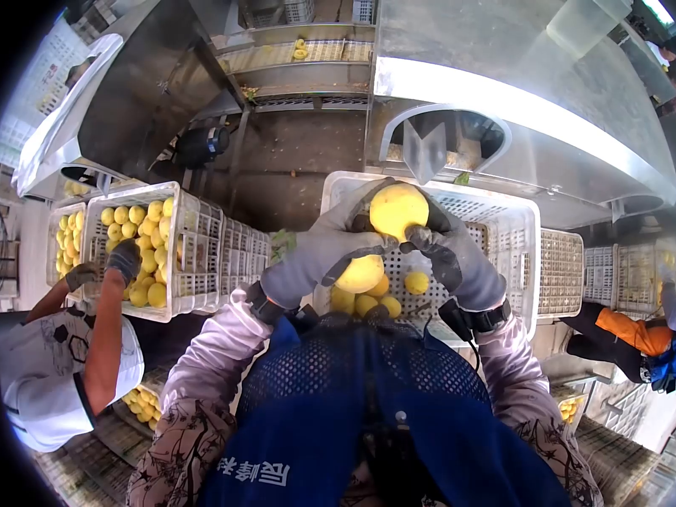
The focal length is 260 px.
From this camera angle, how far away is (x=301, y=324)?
31.6cm

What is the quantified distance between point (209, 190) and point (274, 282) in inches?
42.04

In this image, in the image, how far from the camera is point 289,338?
31.0 cm

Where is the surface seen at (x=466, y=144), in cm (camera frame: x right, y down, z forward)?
(25.5, -22.8, 44.9)

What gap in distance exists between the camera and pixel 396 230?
0.302m

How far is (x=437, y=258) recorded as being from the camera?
30.3 cm

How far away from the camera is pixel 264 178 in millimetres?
1615

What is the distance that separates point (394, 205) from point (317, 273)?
0.395 feet

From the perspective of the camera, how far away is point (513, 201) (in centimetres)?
52.2

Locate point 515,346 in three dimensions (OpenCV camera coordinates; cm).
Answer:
(24.3, 13.0, 28.0)

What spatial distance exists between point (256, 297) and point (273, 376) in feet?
0.323

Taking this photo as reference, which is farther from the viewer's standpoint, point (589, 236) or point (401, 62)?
point (589, 236)

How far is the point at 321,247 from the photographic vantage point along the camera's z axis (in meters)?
0.303

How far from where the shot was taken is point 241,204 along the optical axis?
5.621ft

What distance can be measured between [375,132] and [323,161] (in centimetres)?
128.4

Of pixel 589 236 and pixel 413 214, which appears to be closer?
pixel 413 214

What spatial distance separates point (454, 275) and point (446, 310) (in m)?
0.070

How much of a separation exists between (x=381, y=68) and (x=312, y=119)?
153.5cm

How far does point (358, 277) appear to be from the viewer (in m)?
0.316

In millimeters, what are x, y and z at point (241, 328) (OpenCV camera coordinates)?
(-124, 93, 303)
